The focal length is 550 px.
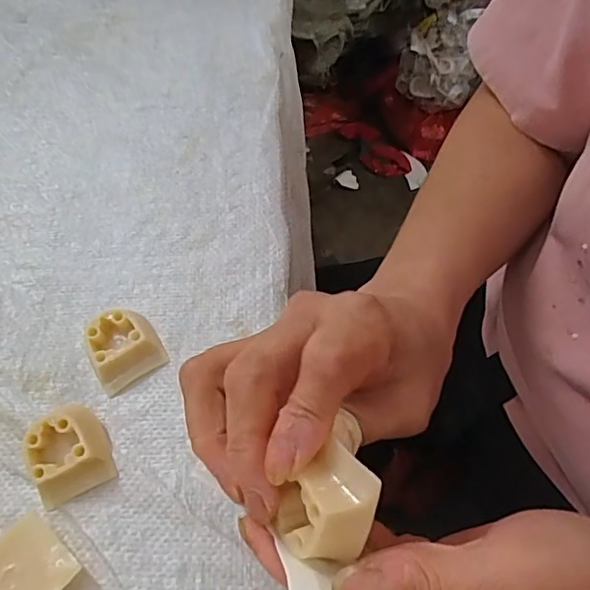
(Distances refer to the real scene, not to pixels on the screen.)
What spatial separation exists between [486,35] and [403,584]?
0.291 metres

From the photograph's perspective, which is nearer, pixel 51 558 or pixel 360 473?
pixel 360 473

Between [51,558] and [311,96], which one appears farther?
[311,96]

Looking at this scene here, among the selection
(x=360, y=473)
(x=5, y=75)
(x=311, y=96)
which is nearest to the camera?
(x=360, y=473)

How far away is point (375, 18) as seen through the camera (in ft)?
4.196

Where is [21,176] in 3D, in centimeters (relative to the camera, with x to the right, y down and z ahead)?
(-19.2, -8.4, 38.7)

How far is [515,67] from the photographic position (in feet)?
0.987

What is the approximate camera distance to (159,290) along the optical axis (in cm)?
33.5

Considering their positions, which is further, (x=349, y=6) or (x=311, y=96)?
(x=311, y=96)

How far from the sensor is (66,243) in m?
0.357

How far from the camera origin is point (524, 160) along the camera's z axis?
0.301 m

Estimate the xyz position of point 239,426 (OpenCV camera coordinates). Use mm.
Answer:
(-18, 42, 177)

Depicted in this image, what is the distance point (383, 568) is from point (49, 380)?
8.56 inches

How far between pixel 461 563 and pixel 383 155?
1257mm

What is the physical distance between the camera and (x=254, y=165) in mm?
379

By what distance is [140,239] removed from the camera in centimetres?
35.5

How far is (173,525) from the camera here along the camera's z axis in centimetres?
26.6

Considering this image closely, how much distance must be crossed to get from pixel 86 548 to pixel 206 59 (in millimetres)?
357

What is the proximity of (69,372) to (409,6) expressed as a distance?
1271 mm

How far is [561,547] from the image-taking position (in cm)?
16.7

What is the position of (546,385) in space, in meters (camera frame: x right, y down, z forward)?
(0.135, 0.049, 0.294)

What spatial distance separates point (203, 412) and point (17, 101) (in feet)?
1.162

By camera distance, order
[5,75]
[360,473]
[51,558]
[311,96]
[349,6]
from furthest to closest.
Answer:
[311,96] → [349,6] → [5,75] → [51,558] → [360,473]
